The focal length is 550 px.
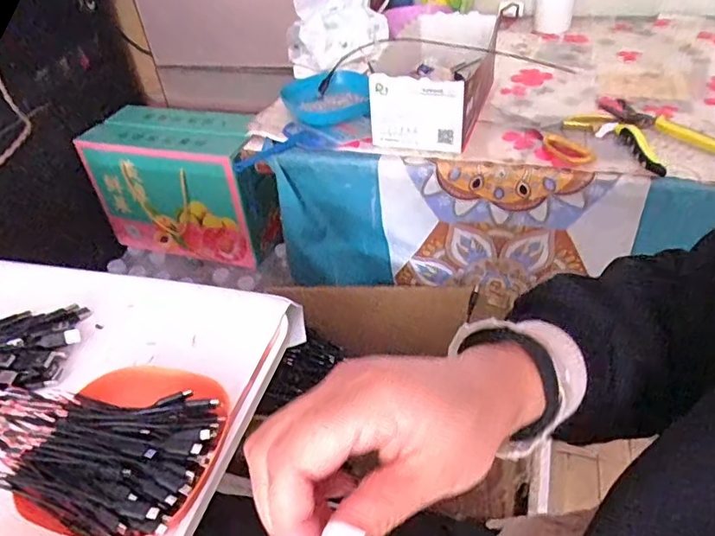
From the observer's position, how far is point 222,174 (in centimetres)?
90.9

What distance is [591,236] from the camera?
0.677 meters

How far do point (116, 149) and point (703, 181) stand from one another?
86.3 centimetres

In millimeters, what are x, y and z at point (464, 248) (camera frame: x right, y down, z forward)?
(148, -27, 759)

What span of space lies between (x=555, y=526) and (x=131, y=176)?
2.902 feet

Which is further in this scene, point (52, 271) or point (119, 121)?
point (119, 121)

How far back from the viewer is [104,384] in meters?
0.442

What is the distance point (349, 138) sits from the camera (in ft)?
2.405

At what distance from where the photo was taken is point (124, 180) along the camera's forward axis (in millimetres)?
987

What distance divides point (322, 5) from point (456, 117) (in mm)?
316

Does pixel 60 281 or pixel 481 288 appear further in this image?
pixel 481 288

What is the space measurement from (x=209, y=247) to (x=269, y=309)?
534 mm

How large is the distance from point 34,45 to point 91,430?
2.495ft

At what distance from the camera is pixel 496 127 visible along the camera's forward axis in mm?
736

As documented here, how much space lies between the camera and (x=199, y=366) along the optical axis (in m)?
0.480

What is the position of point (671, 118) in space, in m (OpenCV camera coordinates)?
(0.396, -0.188, 0.692)

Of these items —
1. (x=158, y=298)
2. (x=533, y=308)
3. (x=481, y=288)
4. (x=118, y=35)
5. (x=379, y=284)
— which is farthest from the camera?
(x=118, y=35)

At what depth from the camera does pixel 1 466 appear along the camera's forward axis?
0.385 meters

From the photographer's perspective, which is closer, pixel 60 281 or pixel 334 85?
pixel 60 281

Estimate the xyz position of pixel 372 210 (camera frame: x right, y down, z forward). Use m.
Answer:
(0.020, -0.080, 0.761)

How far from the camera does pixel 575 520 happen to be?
349mm

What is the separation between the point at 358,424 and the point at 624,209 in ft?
1.792

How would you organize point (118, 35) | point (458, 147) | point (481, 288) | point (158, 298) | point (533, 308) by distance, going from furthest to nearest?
point (118, 35), point (481, 288), point (458, 147), point (158, 298), point (533, 308)
